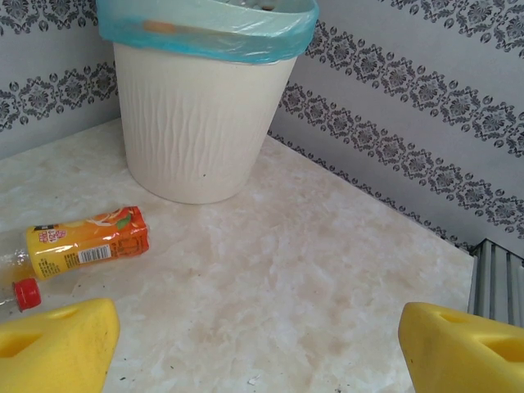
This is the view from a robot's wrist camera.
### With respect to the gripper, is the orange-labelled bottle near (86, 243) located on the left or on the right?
Left

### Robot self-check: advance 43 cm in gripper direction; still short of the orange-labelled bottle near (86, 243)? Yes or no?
No

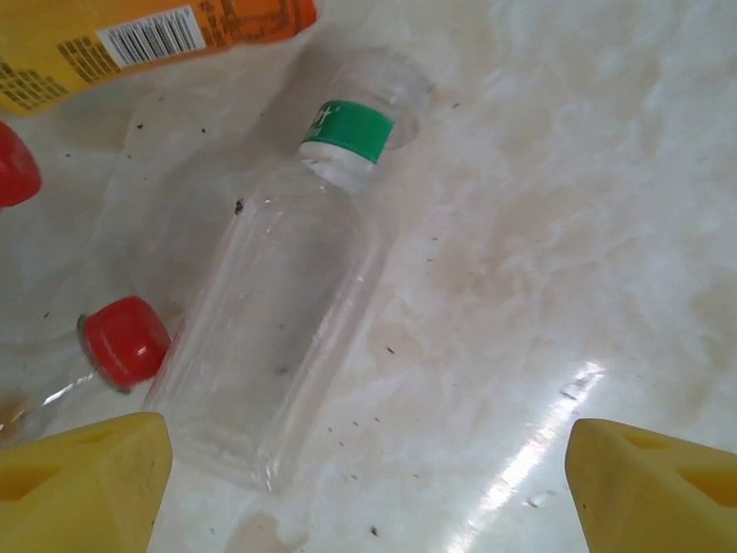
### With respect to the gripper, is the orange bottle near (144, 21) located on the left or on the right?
Left

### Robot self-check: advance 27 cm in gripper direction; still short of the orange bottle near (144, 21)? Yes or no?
No

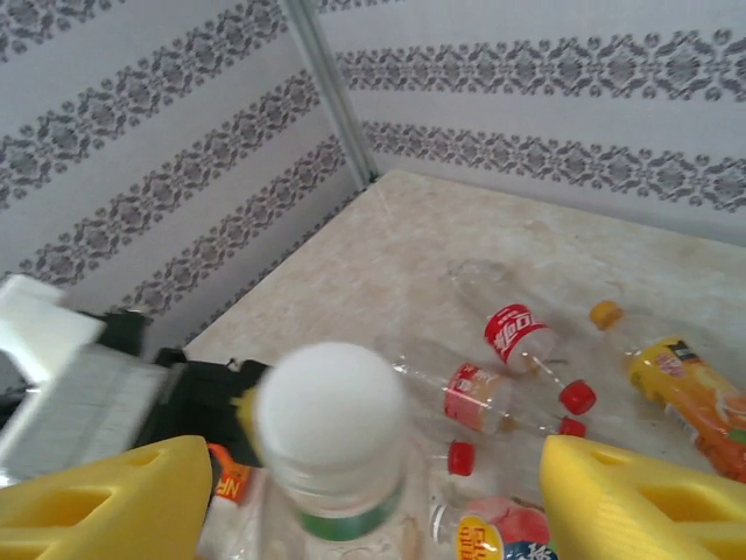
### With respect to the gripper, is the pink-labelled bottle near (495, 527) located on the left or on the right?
Right

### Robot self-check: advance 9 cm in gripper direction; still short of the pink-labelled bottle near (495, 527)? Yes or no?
Yes

